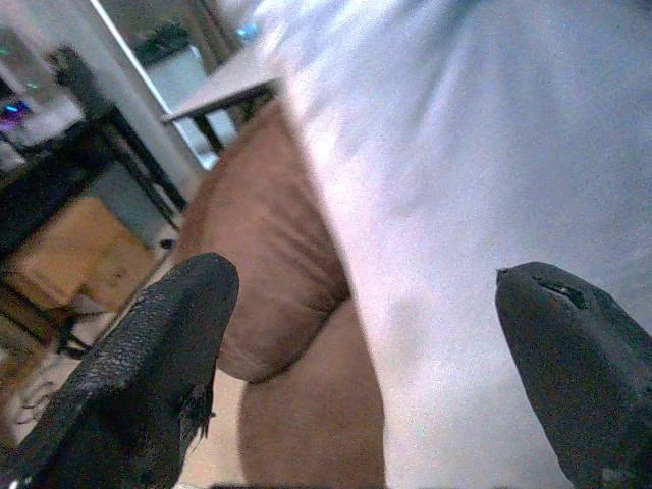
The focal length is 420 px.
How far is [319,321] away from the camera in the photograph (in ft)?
2.416

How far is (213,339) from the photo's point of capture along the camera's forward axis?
0.085m

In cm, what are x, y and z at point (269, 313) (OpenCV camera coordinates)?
(-9.9, 10.8, 66.4)

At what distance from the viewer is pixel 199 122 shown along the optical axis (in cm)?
96.8

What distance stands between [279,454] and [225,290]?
1.868 feet

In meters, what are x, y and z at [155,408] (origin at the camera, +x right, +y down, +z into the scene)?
(-0.028, 0.026, 0.065)

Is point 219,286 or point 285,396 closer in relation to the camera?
point 219,286

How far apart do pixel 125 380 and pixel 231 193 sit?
0.632 meters

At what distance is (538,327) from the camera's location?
0.085 m

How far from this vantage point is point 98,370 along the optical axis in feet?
0.198

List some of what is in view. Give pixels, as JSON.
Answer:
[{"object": "pillow", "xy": [479, 205]}]

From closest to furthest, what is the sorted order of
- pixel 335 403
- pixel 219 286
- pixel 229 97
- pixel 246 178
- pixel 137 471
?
pixel 137 471
pixel 219 286
pixel 335 403
pixel 246 178
pixel 229 97

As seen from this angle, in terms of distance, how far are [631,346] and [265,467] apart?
619 mm

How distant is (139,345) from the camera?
0.064 metres

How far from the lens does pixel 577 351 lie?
0.072m

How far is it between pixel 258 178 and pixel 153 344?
636 millimetres

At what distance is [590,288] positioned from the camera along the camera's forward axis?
0.263 feet

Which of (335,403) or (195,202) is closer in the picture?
(335,403)
